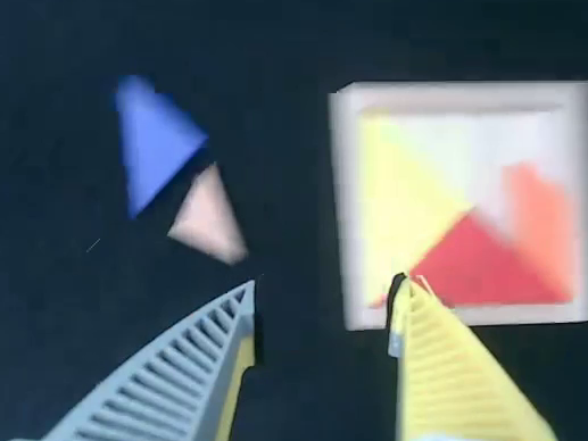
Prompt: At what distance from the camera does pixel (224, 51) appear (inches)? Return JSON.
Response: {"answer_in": 9.9}

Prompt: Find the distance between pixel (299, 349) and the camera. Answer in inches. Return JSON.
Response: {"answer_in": 10.3}

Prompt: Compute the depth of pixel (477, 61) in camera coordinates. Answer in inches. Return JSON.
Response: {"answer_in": 10.1}

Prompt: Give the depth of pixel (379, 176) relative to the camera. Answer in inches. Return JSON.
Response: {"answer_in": 10.1}

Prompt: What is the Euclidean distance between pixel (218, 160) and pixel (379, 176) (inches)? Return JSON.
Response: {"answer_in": 3.1}

